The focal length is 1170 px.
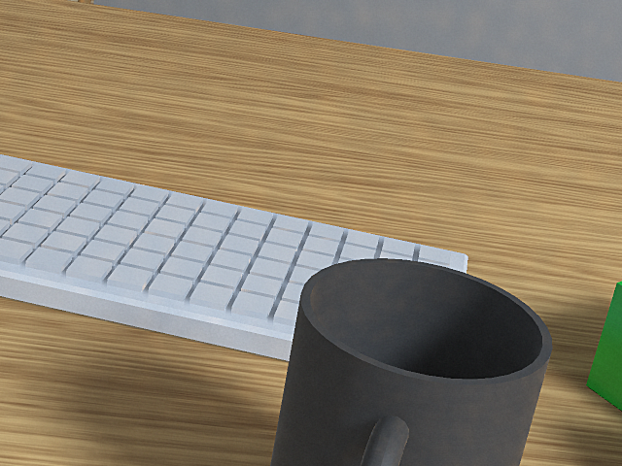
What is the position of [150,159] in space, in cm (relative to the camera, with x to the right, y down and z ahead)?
(-9.7, -4.4, 70.2)

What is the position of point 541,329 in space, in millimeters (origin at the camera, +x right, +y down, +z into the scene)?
(72, 30, 363)

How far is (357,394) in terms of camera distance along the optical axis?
0.332 meters

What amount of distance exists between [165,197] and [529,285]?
0.199m

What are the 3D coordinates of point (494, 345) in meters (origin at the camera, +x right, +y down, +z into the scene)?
(0.061, 0.037, 0.389)

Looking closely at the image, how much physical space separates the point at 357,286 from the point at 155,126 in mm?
394

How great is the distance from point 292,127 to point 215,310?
0.303 meters

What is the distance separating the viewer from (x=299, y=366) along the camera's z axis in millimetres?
351

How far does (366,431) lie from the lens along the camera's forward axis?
33.4 centimetres

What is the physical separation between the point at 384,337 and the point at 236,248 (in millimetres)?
179

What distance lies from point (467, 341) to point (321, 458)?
7.6 centimetres

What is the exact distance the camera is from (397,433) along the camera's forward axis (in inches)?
12.59

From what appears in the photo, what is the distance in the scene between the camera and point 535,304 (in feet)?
1.986

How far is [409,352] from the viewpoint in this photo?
406 millimetres

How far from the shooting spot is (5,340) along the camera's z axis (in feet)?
1.609

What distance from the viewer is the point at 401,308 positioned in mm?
399

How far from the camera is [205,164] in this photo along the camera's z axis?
0.709m

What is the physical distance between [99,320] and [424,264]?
18.3 centimetres
